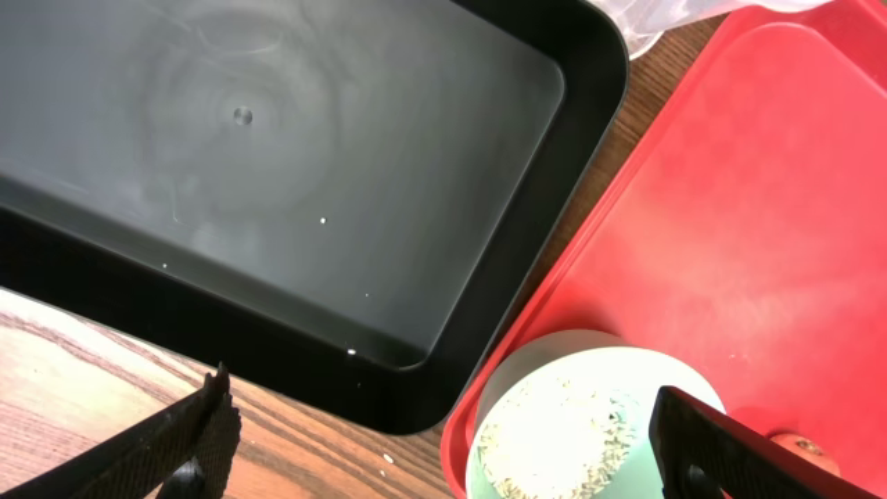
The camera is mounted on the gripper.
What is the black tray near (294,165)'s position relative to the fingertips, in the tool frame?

The arm brings its fingertips to the black tray by translating the gripper 67mm to the left, 18mm up and 127mm forward.

